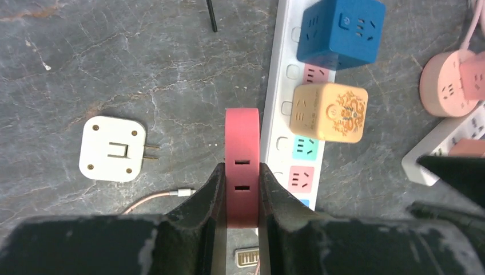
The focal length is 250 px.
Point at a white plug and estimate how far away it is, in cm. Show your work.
Pixel: (113, 136)
Opposite edges: (108, 180), (116, 118)
Size in the image = √((116 − 108)² + (180 − 118)²) = 63 px
Physical size ≈ 6.4 cm
Distance = focal length × physical size ÷ size in the image = 250 × 6.4 ÷ 63 = 25.4 cm
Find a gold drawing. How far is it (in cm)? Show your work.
Pixel: (350, 102)
Opposite edges: (346, 135), (353, 93)
Size in the image = √((353 − 346)² + (135 − 93)²) = 43 px
Physical size ≈ 4.2 cm
Distance = focal length × physical size ÷ size in the image = 250 × 4.2 ÷ 43 = 24.4 cm
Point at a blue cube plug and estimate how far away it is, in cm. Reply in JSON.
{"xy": [342, 23], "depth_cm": 22.6}
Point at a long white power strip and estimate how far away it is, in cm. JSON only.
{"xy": [291, 153], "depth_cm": 29.6}
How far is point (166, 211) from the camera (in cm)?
28.9
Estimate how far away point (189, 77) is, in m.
0.28
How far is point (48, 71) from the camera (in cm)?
23.9
